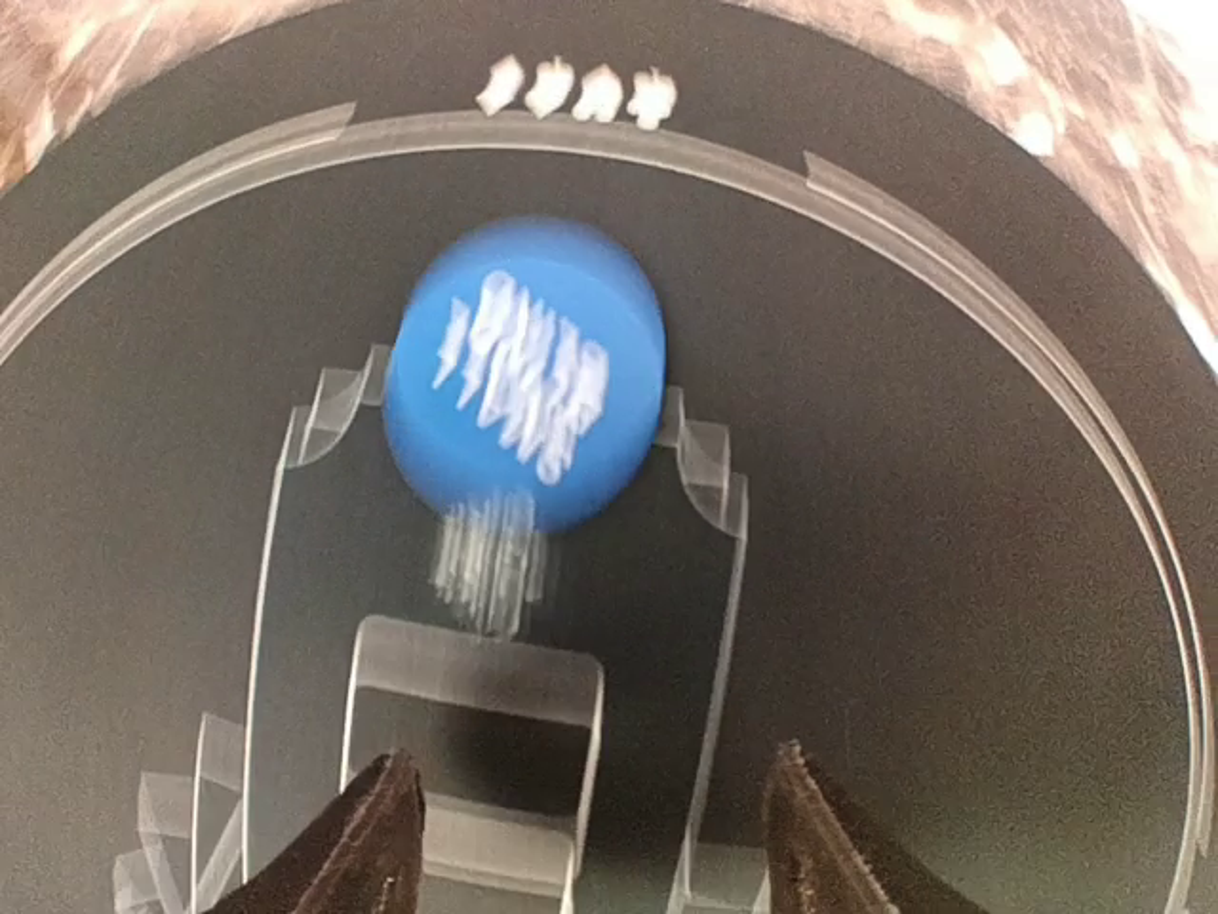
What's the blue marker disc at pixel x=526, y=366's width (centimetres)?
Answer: approx. 5.0cm
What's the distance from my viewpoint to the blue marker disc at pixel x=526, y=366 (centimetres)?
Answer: approx. 11.4cm
